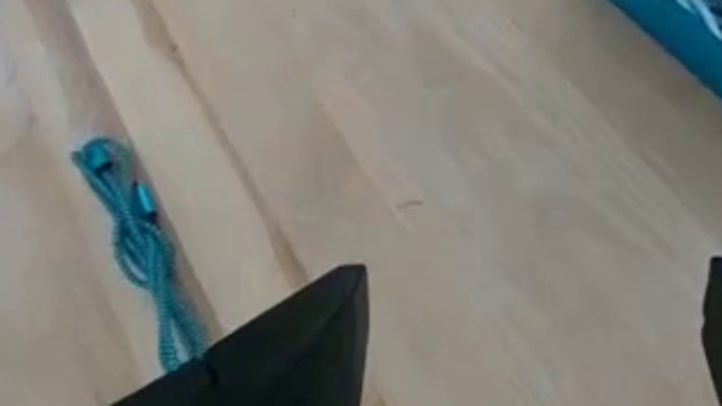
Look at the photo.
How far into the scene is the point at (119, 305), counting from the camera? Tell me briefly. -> Estimated at 38.6 cm.
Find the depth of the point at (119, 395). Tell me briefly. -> Around 36.9 cm.
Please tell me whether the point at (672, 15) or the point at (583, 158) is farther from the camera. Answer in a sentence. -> My answer is the point at (583, 158).
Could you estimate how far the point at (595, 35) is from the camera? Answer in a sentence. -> The camera is 30.8 cm from the point at (595, 35).
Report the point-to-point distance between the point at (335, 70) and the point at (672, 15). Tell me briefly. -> Around 17.2 cm.
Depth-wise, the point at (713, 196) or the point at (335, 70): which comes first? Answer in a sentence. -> That would be the point at (713, 196).
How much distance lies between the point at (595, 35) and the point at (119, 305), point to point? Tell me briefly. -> approx 25.8 cm
